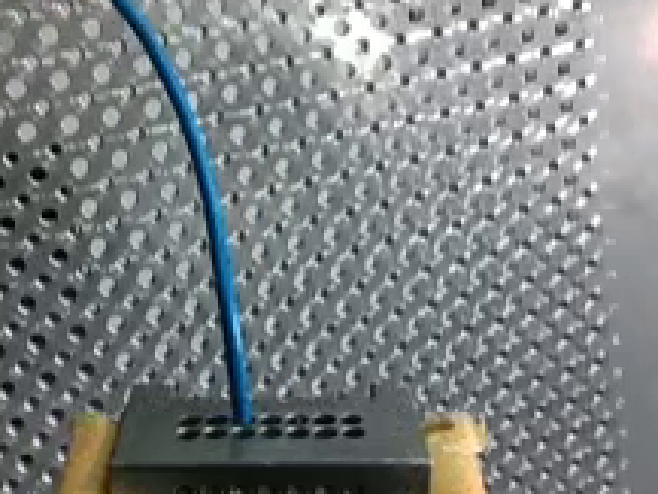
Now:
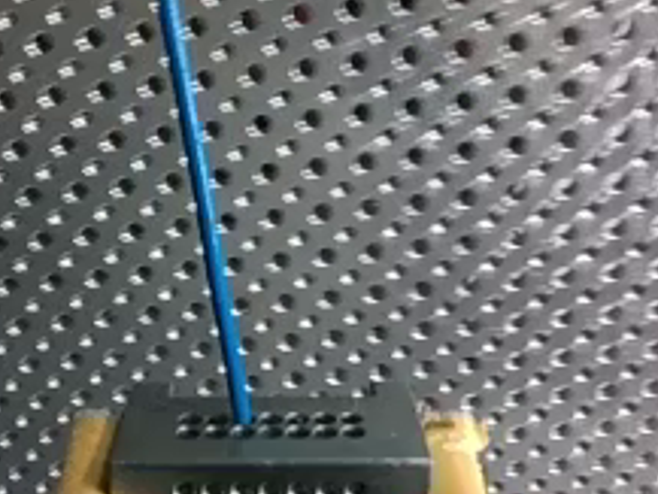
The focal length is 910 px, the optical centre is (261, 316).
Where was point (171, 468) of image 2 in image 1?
moved
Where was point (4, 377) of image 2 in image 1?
out of view
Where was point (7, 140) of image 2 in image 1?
out of view
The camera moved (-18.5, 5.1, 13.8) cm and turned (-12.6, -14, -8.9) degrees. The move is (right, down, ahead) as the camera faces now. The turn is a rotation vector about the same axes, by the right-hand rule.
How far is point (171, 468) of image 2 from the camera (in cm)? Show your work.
Match in image 1: it moved, so can't triangulate
Depth by eye ≈ 11.4 cm
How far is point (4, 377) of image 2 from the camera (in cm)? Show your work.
Match in image 1: out of view, so can't triangulate
Depth by eye ≈ 42.2 cm
